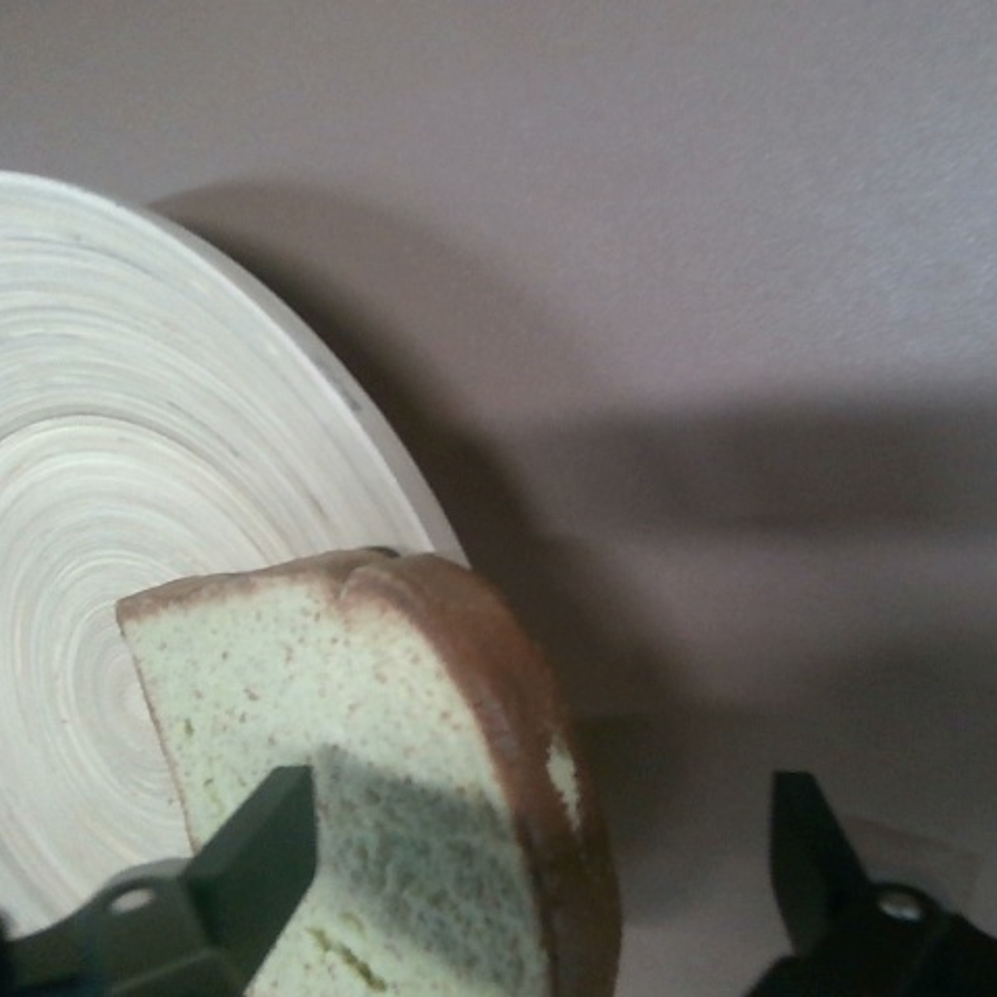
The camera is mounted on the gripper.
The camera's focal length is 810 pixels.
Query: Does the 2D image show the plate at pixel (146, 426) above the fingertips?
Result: yes
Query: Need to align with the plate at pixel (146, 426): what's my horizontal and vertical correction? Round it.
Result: left by 11 cm, up by 7 cm
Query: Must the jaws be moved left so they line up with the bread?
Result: yes
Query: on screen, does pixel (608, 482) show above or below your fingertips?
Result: above
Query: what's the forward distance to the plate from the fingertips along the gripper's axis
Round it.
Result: 6 cm
